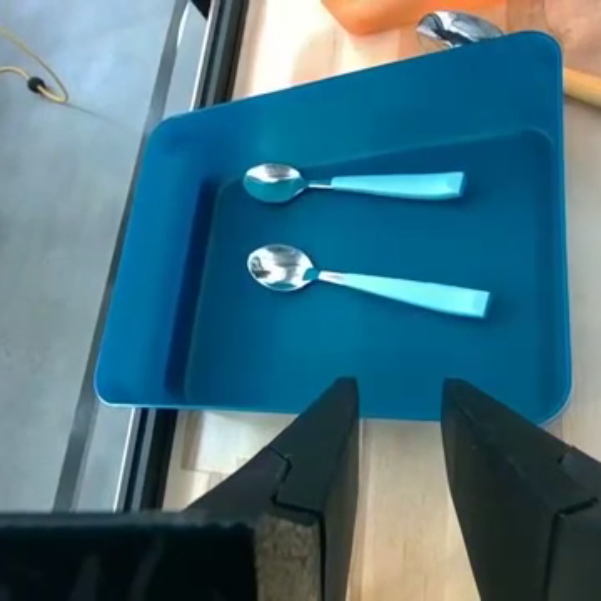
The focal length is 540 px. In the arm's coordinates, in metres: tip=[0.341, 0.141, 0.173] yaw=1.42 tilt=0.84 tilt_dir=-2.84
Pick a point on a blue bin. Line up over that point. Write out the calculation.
Blue bin: pixel (149, 333)
Going straight down, the gripper lands at: (537, 469)
Offset right in the picture ≈ -0.217 m
Offset up in the picture ≈ 0.088 m
Picture right, in the arm's axes = (cos(yaw), sin(yaw)) = (cos(1.42), sin(1.42)) = (0.150, 0.989)
Picture up, in the arm's axes = (-sin(yaw), cos(yaw)) = (-0.989, 0.150)
Move = offset right · picture right + offset up · picture up = -0.217 · (0.150, 0.989) + 0.088 · (-0.989, 0.150) = (-0.120, -0.201) m
Goal = tip + move = (0.341, 0.141) + (-0.120, -0.201) = (0.221, -0.060) m
Length of the move = √((-0.120)² + (-0.201)²) = 0.234 m
Lined up before moving (within 0.02 m)? 0.234 ≥ 0.02, so no
